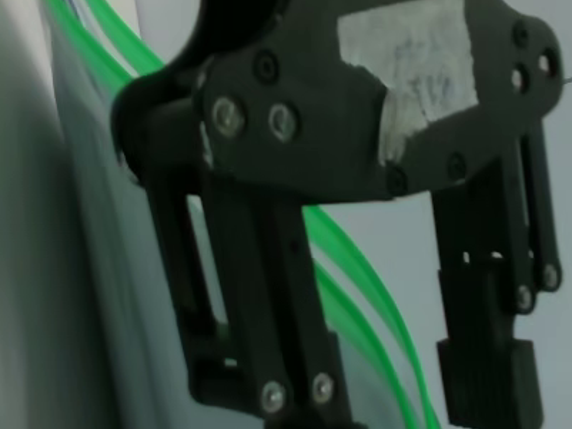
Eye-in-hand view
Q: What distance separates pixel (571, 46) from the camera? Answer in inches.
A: Roughly 21 in
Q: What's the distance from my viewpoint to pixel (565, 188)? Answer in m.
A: Roughly 0.51 m
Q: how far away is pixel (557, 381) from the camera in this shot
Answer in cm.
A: Roughly 48 cm
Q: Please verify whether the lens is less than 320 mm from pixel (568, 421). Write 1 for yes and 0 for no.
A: 0
